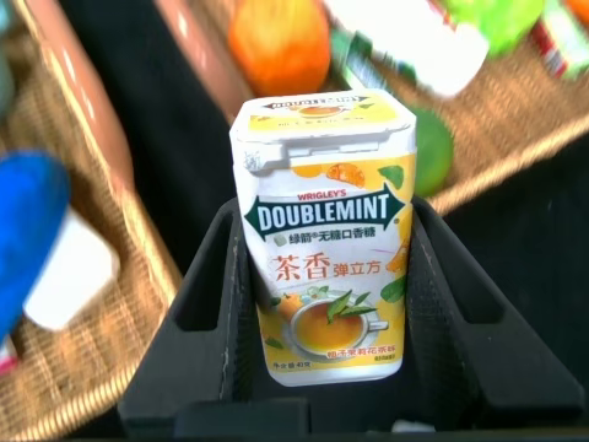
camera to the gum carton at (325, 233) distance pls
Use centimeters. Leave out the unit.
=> 9.6
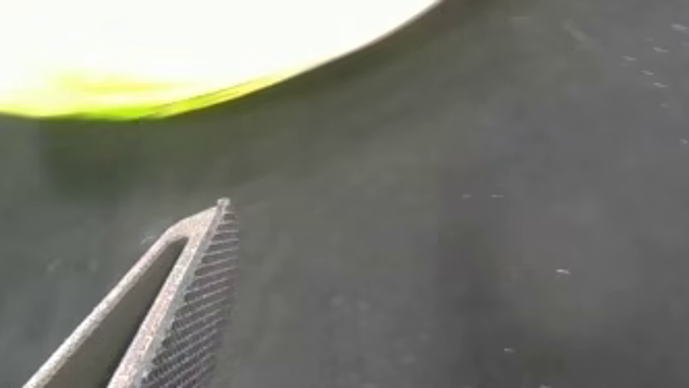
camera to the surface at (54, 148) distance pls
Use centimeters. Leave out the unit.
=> 24.2
